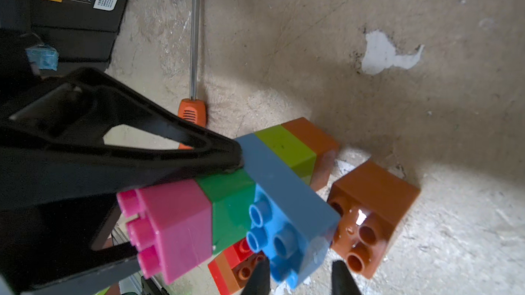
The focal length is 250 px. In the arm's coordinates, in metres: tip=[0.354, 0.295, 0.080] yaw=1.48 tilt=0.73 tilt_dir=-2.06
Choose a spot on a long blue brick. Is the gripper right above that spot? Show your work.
Long blue brick: pixel (295, 221)
Going straight down, the gripper lands at: (299, 275)
Gap right in the image: about -0.004 m
Gap up in the image: about 0.019 m
Image right, in the arm's axes = (cos(yaw), sin(yaw)) = (cos(1.48), sin(1.48)) = (0.091, 0.996)
Image up, in the arm's axes = (-sin(yaw), cos(yaw)) = (-0.996, 0.091)
Move = gap right * image right + gap up * image up = -0.004 * (0.091, 0.996) + 0.019 * (-0.996, 0.091) = (-0.019, -0.002) m
New position = tip + move = (0.354, 0.295) + (-0.019, -0.002) = (0.335, 0.293) m
Distance to move = sqrt((-0.019)^2 + (-0.002)^2) = 0.019 m
Lined up (within 0.02 m)? 0.019 < 0.02, so yes
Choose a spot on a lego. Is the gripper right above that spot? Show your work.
Lego: pixel (372, 198)
Going straight down, the gripper lands at: (299, 275)
Gap right in the image: about 0.011 m
Gap up in the image: about 0.019 m
Image right, in the arm's axes = (cos(yaw), sin(yaw)) = (cos(1.48), sin(1.48)) = (0.091, 0.996)
Image up, in the arm's axes = (-sin(yaw), cos(yaw)) = (-0.996, 0.091)
Move = gap right * image right + gap up * image up = 0.011 * (0.091, 0.996) + 0.019 * (-0.996, 0.091) = (-0.018, 0.013) m
New position = tip + move = (0.354, 0.295) + (-0.018, 0.013) = (0.336, 0.308) m
Distance to move = sqrt((-0.018)^2 + 0.013^2) = 0.022 m
Lined up (within 0.02 m)? 0.022 >= 0.02, so no
